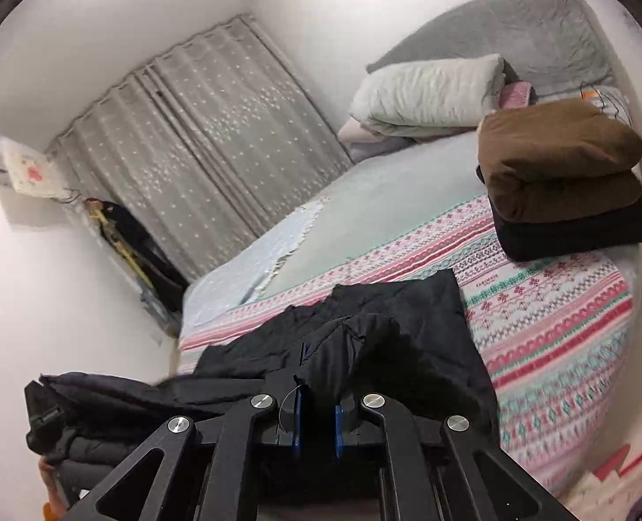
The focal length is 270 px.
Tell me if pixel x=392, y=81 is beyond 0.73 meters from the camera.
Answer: Yes.
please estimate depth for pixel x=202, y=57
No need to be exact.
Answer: ~2.1 meters.
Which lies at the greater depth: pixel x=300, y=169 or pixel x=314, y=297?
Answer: Pixel x=300, y=169.
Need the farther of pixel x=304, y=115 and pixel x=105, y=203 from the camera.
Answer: Pixel x=304, y=115.
